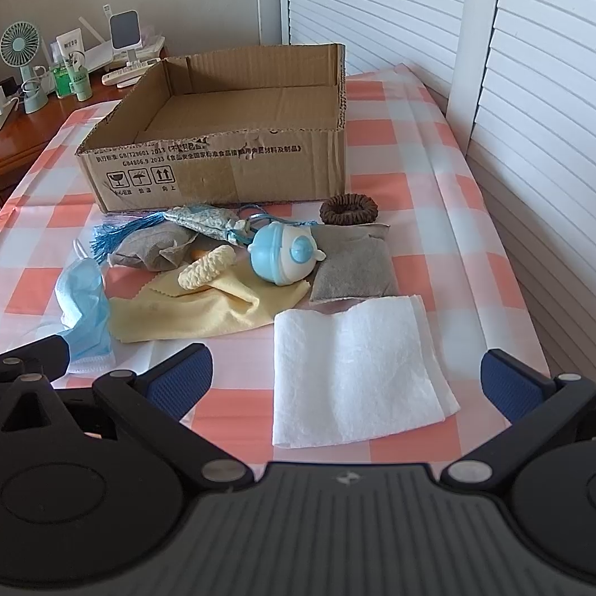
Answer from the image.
**Question:** Cutting the print down the middle and keeping only the left piece, would you still have most of the blue face mask at pixel (83, 303)?
**Answer:** yes

**Question:** If the picture were reflected across its vertical centre line, is the blue face mask at pixel (83, 303) then to the left or right of the white tissue at pixel (357, 373)?
**Answer:** right

**Question:** Were the photo printed and hung upside down on a wall, which of the white tissue at pixel (357, 373) or the brown scrunchie at pixel (351, 209) would be seen nearer the floor?
**Answer:** the brown scrunchie

**Question:** Scanning this photo from top to bottom, which of the brown scrunchie at pixel (351, 209) or the white tissue at pixel (357, 373) do you reach last?
**Answer:** the white tissue

